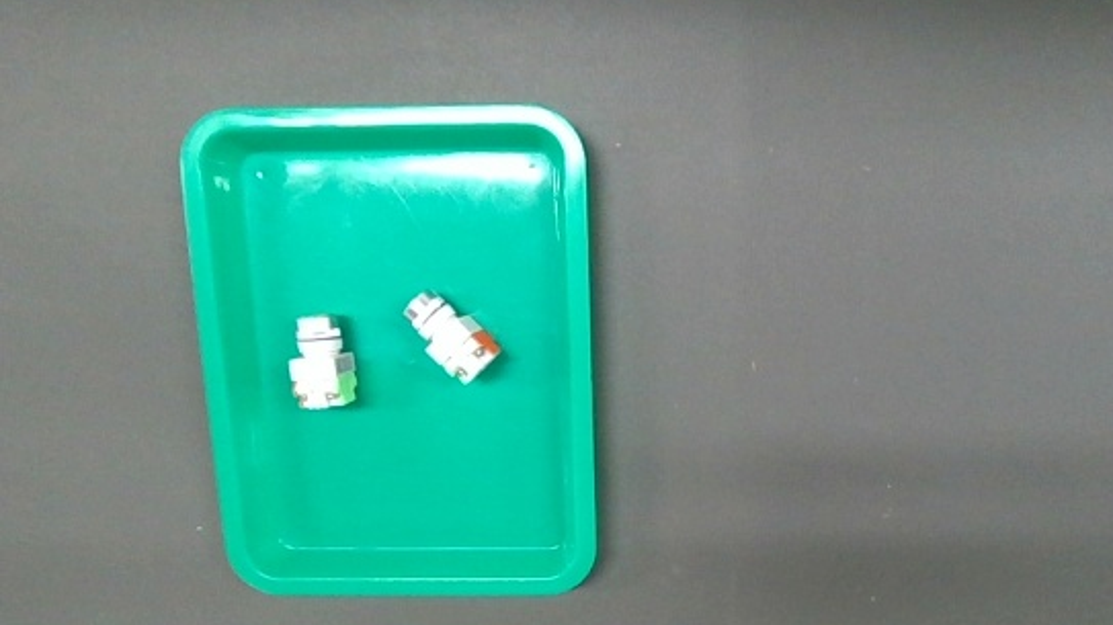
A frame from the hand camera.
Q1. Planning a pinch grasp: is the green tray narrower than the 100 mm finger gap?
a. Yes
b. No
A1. b. No

